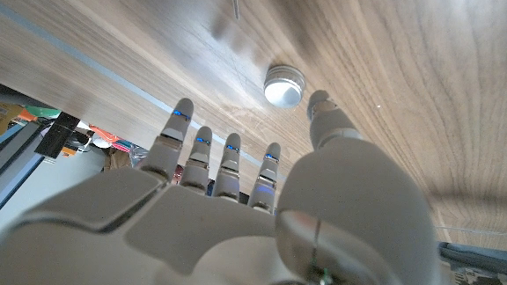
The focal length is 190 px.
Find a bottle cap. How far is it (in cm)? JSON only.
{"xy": [284, 85], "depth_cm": 16.7}
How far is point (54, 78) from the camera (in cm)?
27.6
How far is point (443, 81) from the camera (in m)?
0.145
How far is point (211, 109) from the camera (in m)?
0.254
